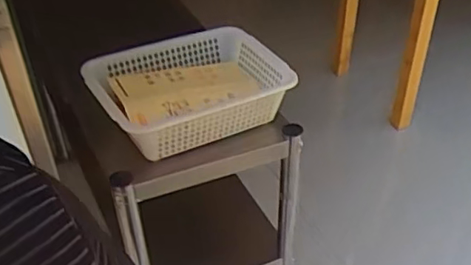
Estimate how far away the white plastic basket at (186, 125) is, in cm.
97.2
